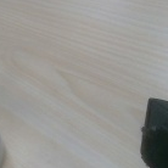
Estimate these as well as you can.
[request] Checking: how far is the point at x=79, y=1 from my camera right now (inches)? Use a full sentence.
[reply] The range from the camera to the point at x=79, y=1 is 15.0 inches.
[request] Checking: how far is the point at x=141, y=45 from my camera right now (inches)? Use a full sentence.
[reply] The range from the camera to the point at x=141, y=45 is 12.1 inches.
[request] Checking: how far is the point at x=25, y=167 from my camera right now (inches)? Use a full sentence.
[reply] The range from the camera to the point at x=25, y=167 is 8.1 inches.
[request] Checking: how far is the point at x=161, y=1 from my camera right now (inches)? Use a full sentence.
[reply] The range from the camera to the point at x=161, y=1 is 14.3 inches.
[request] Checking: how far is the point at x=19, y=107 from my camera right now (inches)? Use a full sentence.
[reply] The range from the camera to the point at x=19, y=107 is 9.9 inches.
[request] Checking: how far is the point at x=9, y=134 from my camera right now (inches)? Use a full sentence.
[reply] The range from the camera to the point at x=9, y=134 is 9.0 inches.
